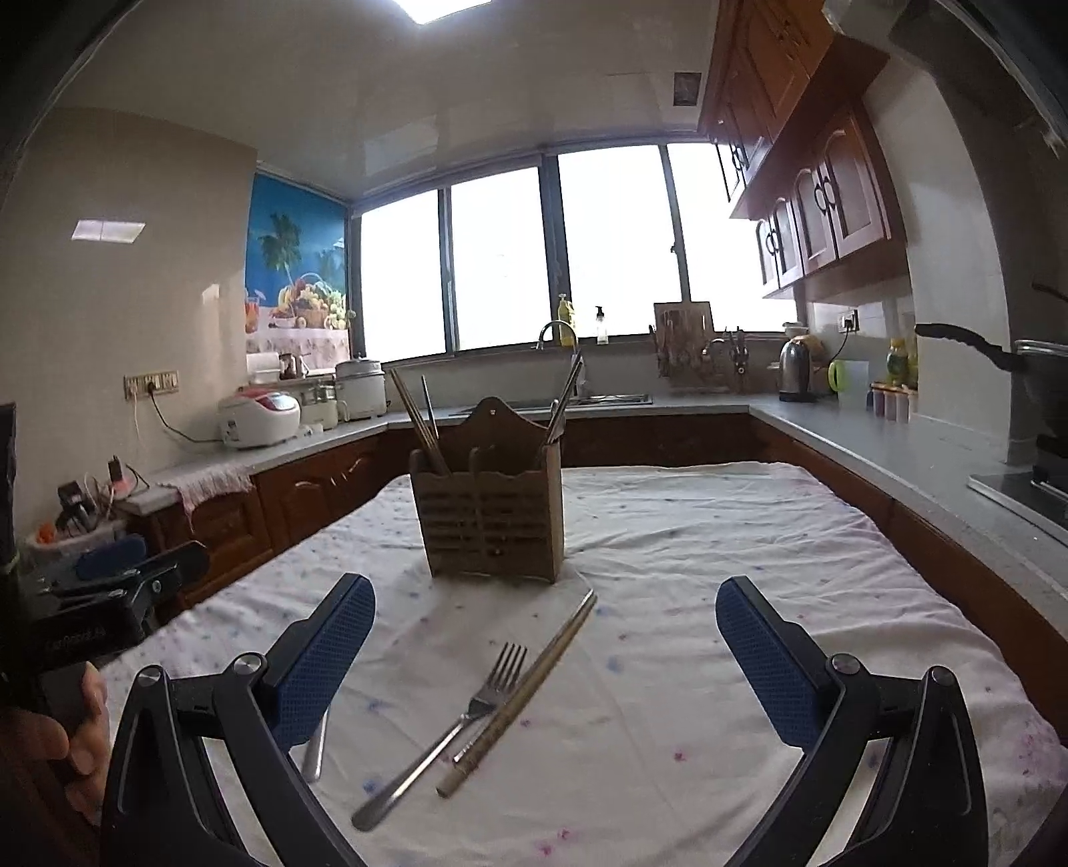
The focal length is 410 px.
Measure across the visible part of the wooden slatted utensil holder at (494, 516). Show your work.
Real size ≈ 19.3 cm
Edges: (486, 398), (486, 574)
Size in the image = 574 − 398 = 176 px
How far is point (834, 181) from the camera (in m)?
0.766
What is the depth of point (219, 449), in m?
1.298
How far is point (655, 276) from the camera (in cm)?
196.9
